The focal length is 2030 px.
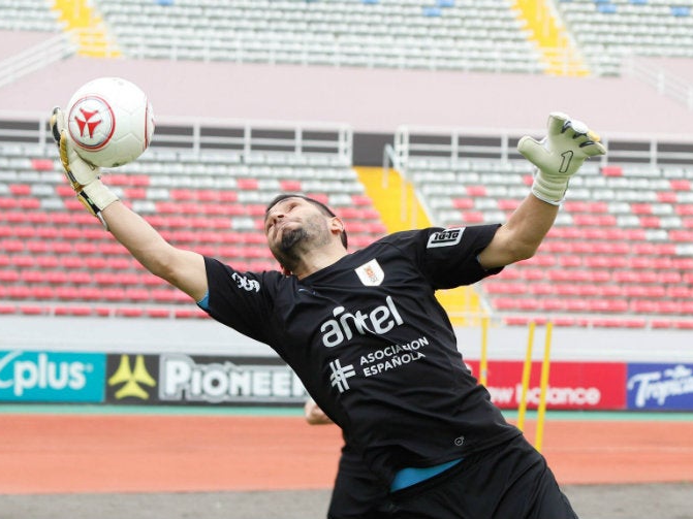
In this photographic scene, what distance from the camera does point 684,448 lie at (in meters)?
25.3

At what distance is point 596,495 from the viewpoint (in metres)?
17.6

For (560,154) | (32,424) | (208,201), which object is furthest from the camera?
(208,201)

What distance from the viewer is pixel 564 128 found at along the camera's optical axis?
6.28 m

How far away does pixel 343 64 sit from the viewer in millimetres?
48344

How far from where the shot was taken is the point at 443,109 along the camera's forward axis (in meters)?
46.5

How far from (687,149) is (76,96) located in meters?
40.1

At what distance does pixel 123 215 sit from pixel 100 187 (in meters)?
0.15

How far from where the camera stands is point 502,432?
21.7 ft

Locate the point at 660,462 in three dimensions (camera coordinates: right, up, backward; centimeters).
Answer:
(357, -231, -2309)

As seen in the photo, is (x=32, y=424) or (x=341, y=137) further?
(x=341, y=137)

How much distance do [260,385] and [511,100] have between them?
1961 centimetres

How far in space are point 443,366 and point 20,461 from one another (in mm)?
15555

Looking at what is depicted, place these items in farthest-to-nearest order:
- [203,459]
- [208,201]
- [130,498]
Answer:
1. [208,201]
2. [203,459]
3. [130,498]

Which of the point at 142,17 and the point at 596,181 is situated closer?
the point at 596,181

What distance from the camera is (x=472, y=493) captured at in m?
6.38

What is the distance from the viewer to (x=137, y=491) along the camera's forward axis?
17.9 metres

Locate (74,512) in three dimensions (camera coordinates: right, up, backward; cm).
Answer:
(-213, -198, -1591)

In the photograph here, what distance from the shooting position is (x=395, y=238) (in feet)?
22.9

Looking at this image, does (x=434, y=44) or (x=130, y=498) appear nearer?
(x=130, y=498)

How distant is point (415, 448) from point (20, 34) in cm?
4244

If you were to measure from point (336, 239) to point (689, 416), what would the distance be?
78.8 feet

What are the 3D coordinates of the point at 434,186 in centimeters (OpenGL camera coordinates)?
(177, 148, -4084)
